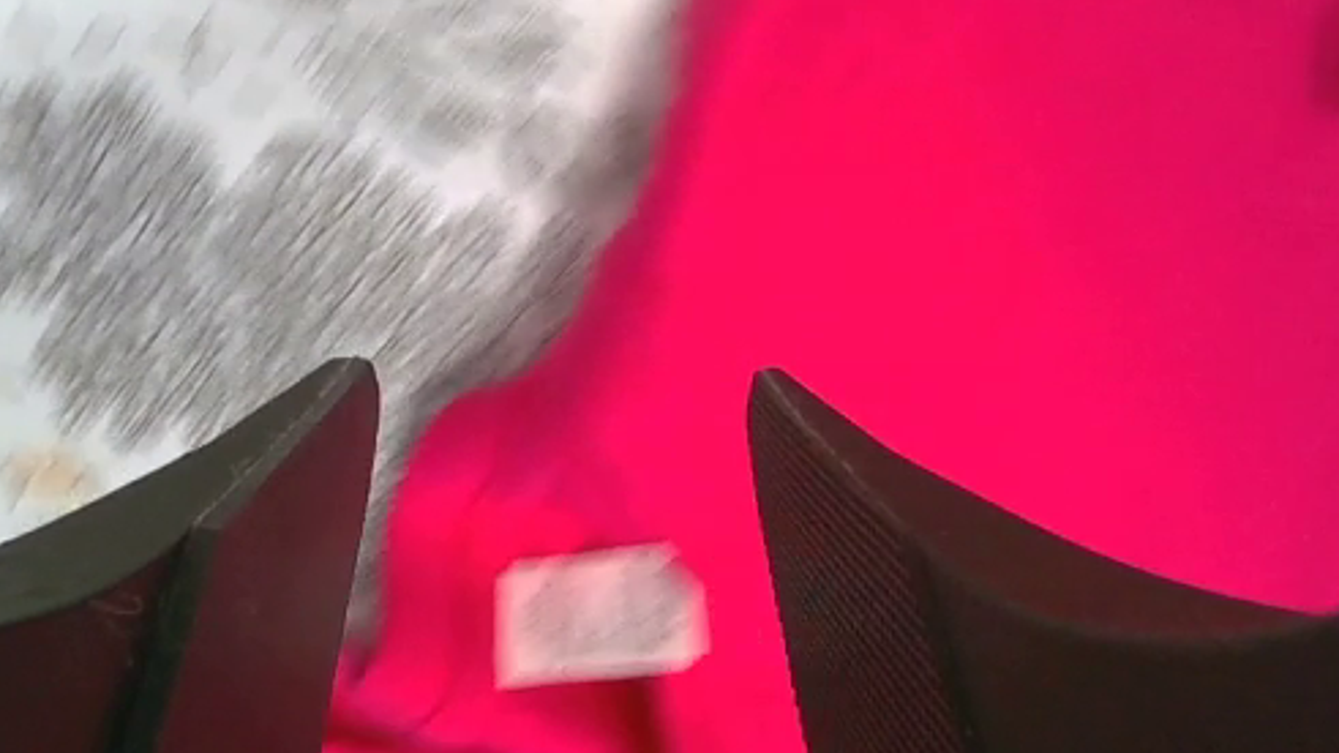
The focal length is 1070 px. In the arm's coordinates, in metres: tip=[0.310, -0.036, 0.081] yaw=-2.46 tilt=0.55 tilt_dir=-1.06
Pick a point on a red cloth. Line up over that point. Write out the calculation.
Red cloth: at (1059, 156)
Where the gripper would land: (520, 238)
Gap right in the picture: about 0.108 m
Gap up in the picture: about 0.017 m
Picture right, in the arm's axes = (cos(yaw), sin(yaw)) = (cos(-2.46), sin(-2.46)) = (-0.777, -0.630)
Picture up, in the arm's axes = (-sin(yaw), cos(yaw)) = (0.630, -0.777)
Move = gap right * picture right + gap up * picture up = 0.108 * (-0.777, -0.630) + 0.017 * (0.630, -0.777) = (-0.073, -0.081) m
Goal = tip + move = (0.310, -0.036) + (-0.073, -0.081) = (0.237, -0.117) m
Length of the move = sqrt((-0.073)^2 + (-0.081)^2) = 0.109 m
Already lined up (within 0.02 m)? 0.109 >= 0.02, so no
